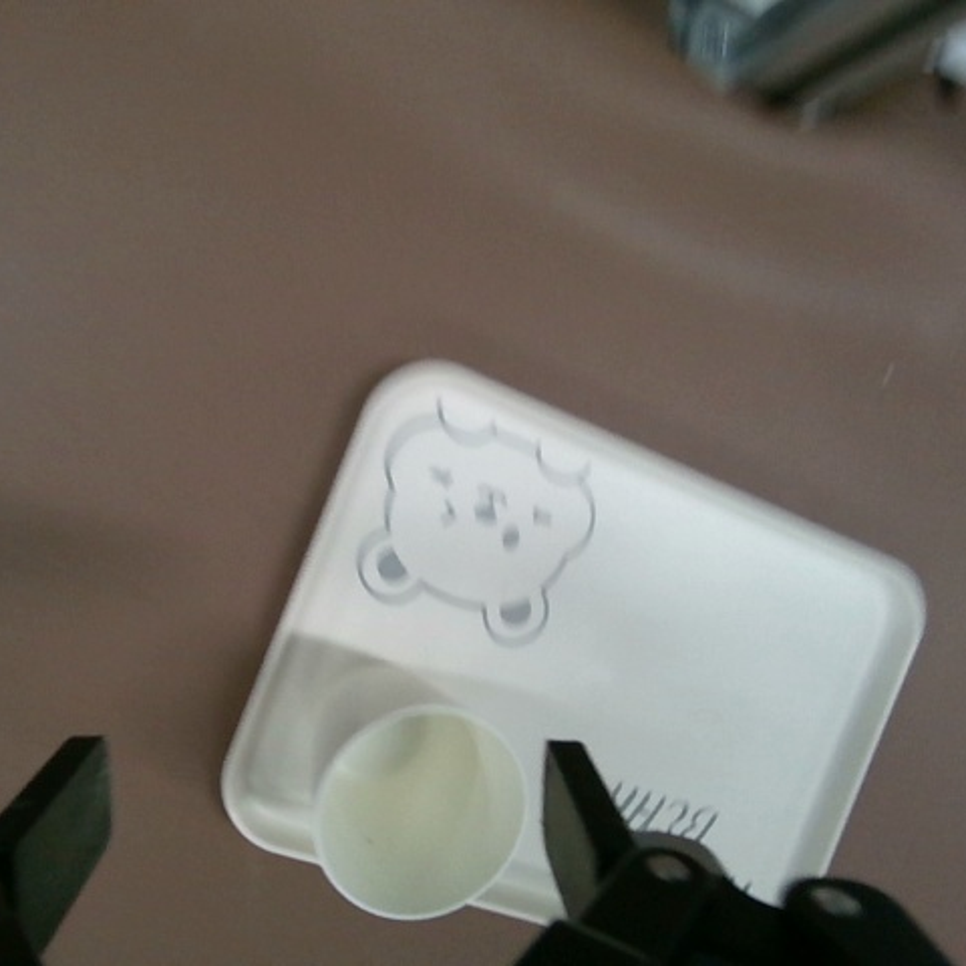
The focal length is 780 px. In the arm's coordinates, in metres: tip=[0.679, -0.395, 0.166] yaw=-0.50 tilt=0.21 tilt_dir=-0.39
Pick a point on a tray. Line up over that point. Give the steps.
Tray: at (729, 642)
Spot straight below the gripper: (265, 612)
Offset right in the picture ≈ 0.224 m
Offset up in the picture ≈ -0.030 m
Picture right, in the arm's axes = (cos(yaw), sin(yaw)) = (cos(-0.50), sin(-0.50)) = (0.878, -0.479)
Picture up, in the arm's axes = (-sin(yaw), cos(yaw)) = (0.479, 0.878)
Move = offset right · picture right + offset up · picture up = 0.224 · (0.878, -0.479) + (-0.030) · (0.479, 0.878) = (0.182, -0.134) m
New position = tip + move = (0.679, -0.395) + (0.182, -0.134) = (0.861, -0.529) m
Distance to move = √(0.182² + (-0.134)²) = 0.226 m
Lined up to begin with (within 0.02 m)? 0.226 ≥ 0.02, so no
